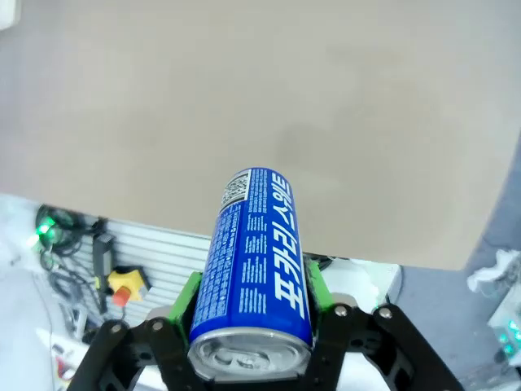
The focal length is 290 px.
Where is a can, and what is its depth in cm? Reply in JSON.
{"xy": [250, 331], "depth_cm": 9.0}
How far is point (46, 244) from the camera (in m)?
0.602
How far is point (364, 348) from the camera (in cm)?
9.7
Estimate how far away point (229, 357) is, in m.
0.097
